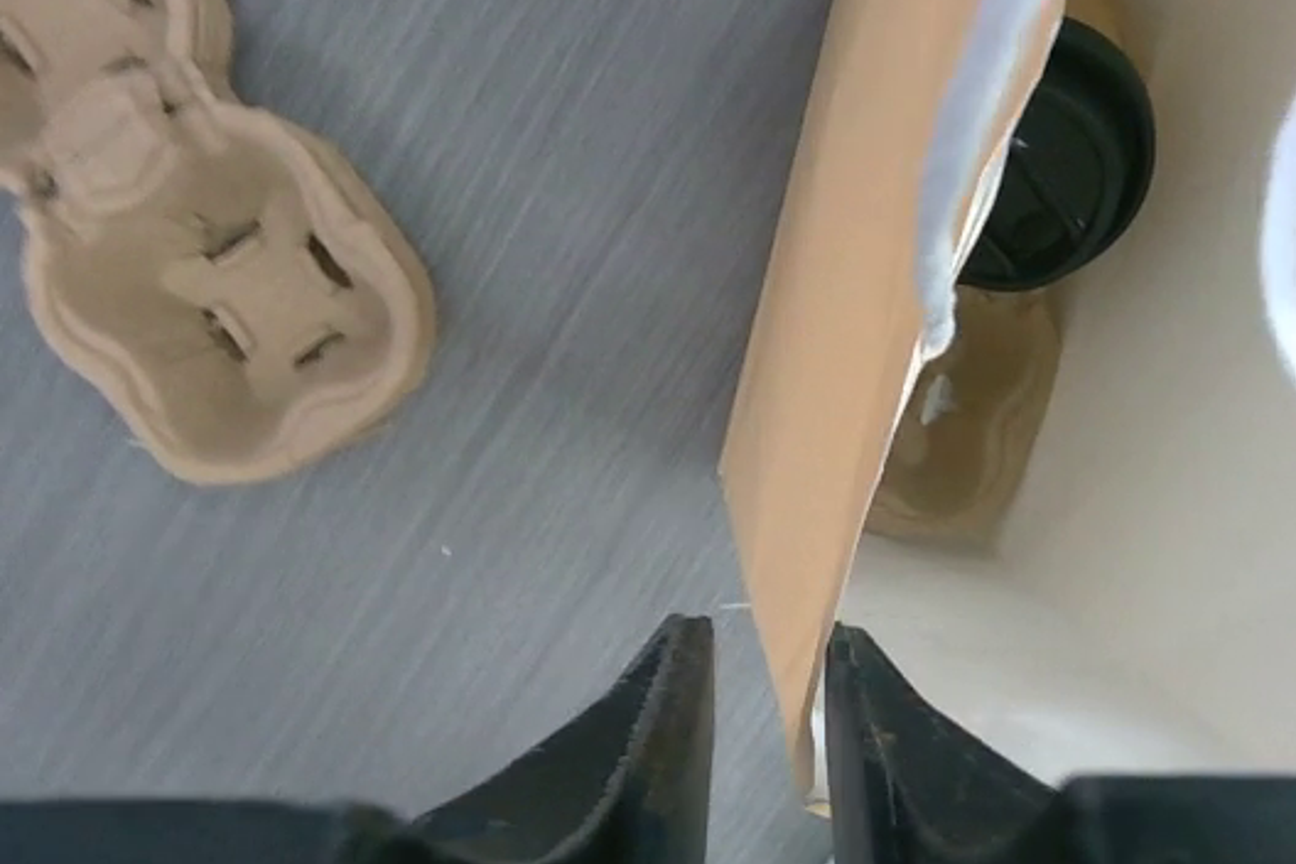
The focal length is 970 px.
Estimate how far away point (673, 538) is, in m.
0.400
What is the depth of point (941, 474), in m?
0.375
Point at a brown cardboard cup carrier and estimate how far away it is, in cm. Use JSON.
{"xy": [214, 266], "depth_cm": 33.3}
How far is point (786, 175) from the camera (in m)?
0.374
